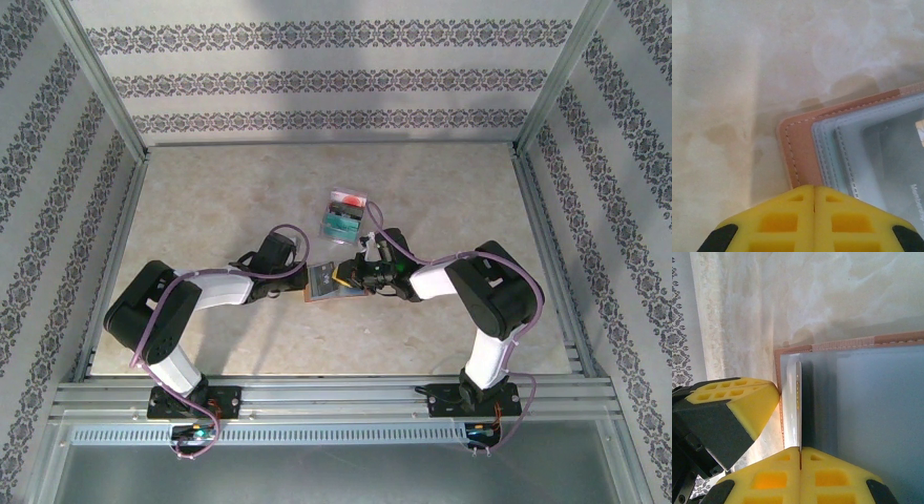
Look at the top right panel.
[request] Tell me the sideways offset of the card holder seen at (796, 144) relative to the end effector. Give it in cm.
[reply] 0.7 cm left
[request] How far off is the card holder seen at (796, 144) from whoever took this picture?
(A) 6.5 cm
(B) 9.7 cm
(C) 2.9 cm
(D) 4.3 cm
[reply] B
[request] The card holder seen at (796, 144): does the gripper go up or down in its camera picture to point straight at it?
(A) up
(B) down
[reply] A
